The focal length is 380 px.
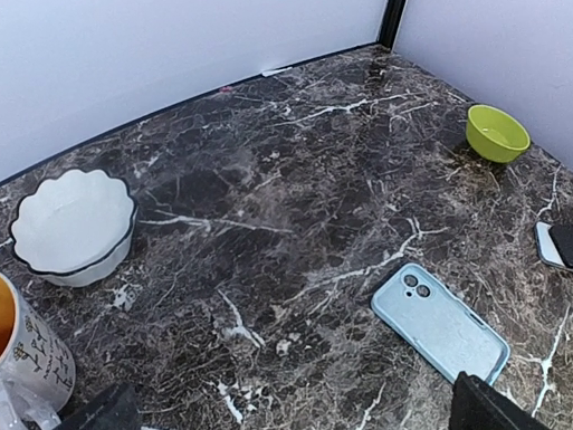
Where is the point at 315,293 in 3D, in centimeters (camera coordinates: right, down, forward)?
(2.9, 7.7, 37.3)

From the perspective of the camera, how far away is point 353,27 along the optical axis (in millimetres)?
755

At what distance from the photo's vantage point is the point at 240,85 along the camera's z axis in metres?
0.604

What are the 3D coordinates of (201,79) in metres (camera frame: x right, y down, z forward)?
(-0.138, -0.218, 0.584)

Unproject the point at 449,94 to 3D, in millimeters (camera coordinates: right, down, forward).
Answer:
(319, -234, 678)

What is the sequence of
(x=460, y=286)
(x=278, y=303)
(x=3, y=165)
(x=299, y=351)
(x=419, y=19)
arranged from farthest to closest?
(x=419, y=19), (x=3, y=165), (x=460, y=286), (x=278, y=303), (x=299, y=351)

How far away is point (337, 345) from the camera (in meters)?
0.338

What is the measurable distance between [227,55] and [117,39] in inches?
7.77

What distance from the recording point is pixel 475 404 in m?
0.078

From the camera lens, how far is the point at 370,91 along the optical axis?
0.640 m

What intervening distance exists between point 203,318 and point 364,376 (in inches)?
6.14

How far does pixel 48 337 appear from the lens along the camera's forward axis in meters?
0.239

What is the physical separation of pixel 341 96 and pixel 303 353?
1.425 ft

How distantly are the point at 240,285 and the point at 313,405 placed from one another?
0.135 meters

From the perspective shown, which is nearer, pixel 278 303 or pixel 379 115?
pixel 278 303

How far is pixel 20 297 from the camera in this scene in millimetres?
213

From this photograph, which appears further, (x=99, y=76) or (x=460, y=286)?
(x=99, y=76)

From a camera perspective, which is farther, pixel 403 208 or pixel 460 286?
pixel 403 208

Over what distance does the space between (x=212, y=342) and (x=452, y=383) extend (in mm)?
228

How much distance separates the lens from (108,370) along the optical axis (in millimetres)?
294

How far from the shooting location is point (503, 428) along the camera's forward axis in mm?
65

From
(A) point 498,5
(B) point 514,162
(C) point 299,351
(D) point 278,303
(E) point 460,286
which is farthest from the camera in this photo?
(A) point 498,5

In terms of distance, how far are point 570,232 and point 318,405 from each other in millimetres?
436
